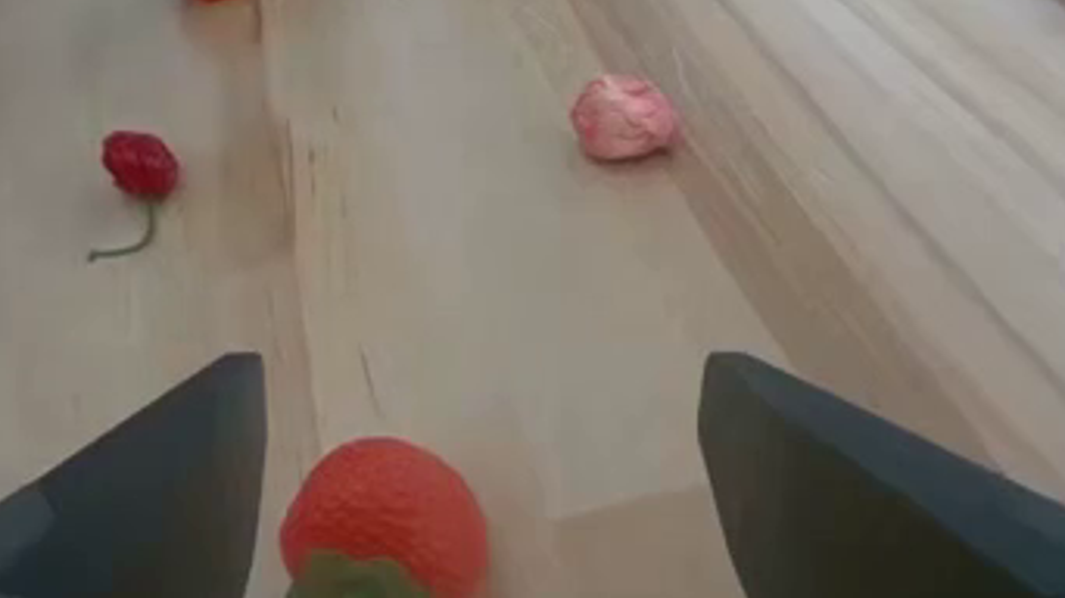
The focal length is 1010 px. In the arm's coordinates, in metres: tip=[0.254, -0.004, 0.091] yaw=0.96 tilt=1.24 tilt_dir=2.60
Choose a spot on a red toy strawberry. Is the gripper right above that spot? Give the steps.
Red toy strawberry: at (387, 527)
Spot straight below the gripper: below the image
Gap right in the image ≈ -0.029 m
Gap up in the image ≈ 0.034 m
Image right, in the arm's axes = (cos(yaw), sin(yaw)) = (cos(0.96), sin(0.96)) = (0.574, 0.819)
Image up, in the arm's axes = (-sin(yaw), cos(yaw)) = (-0.819, 0.574)
Move = gap right × image right + gap up × image up = -0.029 × (0.574, 0.819) + 0.034 × (-0.819, 0.574) = (-0.044, -0.004) m
Target = tip + move = (0.254, -0.004) + (-0.044, -0.004) = (0.210, -0.008) m
Distance to move = √((-0.044)² + (-0.004)²) = 0.044 m
Lined up (within 0.02 m)? 0.044 ≥ 0.02, so no
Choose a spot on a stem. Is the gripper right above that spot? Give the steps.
Stem: at (104, 253)
Spot straight below the gripper: below the image
Gap right in the image ≈ -0.125 m
Gap up in the image ≈ 0.157 m
Image right, in the arm's axes = (cos(yaw), sin(yaw)) = (cos(0.96), sin(0.96)) = (0.574, 0.819)
Image up, in the arm's axes = (-sin(yaw), cos(yaw)) = (-0.819, 0.574)
Move = gap right × image right + gap up × image up = -0.125 × (0.574, 0.819) + 0.157 × (-0.819, 0.574) = (-0.200, -0.012) m
Target = tip + move = (0.254, -0.004) + (-0.200, -0.012) = (0.054, -0.016) m
Distance to move = √((-0.200)² + (-0.012)²) = 0.200 m
Lined up (within 0.02 m)? 0.200 ≥ 0.02, so no
